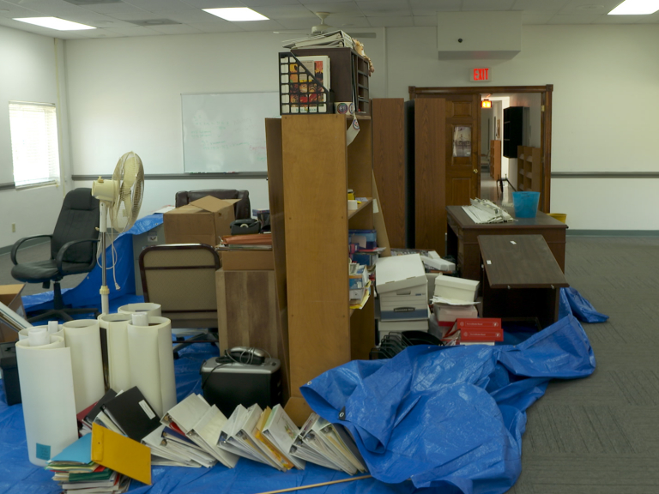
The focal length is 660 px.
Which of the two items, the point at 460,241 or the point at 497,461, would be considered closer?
the point at 497,461

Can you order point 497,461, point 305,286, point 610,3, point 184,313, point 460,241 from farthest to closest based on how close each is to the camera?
point 610,3
point 460,241
point 184,313
point 305,286
point 497,461

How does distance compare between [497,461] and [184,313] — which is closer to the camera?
[497,461]

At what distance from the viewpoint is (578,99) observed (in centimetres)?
836

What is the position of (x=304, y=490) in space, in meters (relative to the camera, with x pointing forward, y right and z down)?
(2.71, -0.10, 0.99)

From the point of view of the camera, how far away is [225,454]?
2.91 m

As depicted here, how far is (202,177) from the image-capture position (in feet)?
30.0

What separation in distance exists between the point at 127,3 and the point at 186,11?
0.70 metres

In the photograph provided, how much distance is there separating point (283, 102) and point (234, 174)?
610 cm

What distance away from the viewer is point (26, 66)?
8.61 m

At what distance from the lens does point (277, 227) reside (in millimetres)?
3107

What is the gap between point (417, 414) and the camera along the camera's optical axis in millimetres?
2967

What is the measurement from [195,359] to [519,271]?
84.6 inches

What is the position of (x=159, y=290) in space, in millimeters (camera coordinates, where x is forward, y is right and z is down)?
(4017, -1013, 259)

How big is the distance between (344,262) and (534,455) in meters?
1.22

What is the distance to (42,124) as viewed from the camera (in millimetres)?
9053

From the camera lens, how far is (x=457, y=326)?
395 cm

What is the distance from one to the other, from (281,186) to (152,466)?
4.50 ft

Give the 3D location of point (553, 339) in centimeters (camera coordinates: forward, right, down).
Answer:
(389, 134, 55)

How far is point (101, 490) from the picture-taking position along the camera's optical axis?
271cm

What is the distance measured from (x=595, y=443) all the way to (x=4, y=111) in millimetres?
7733

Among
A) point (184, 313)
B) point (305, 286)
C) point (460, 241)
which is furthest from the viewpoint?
point (460, 241)

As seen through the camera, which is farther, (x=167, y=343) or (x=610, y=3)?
(x=610, y=3)
